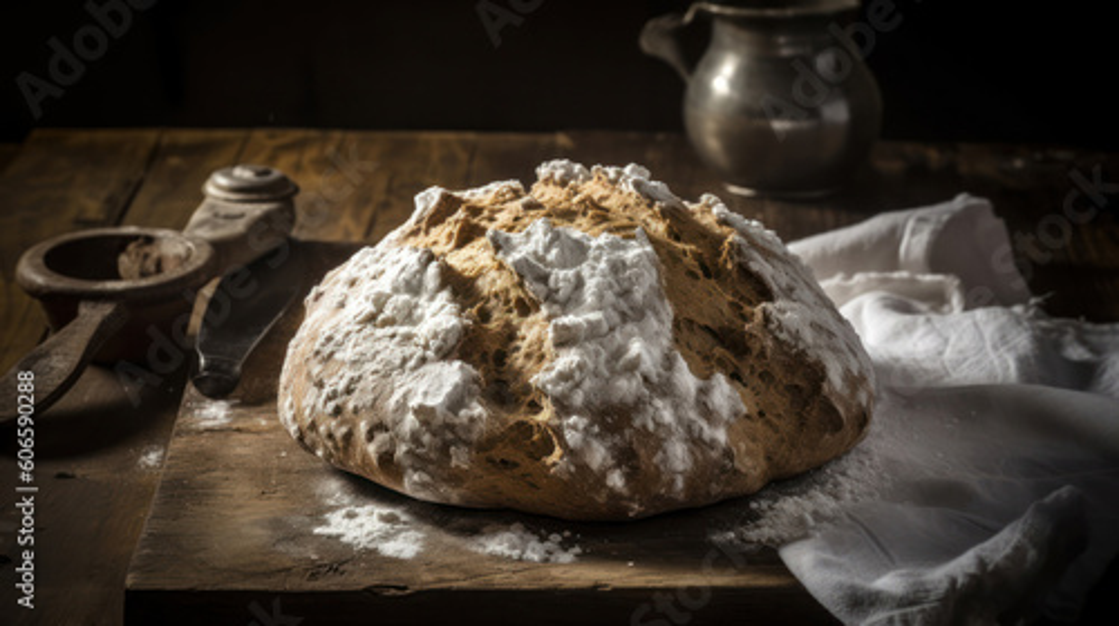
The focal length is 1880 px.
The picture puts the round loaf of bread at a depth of 70.9 cm.
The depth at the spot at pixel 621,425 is 70.5 cm.
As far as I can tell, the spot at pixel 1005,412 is 80.6 cm from the camera.
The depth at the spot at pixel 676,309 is 74.1 cm.
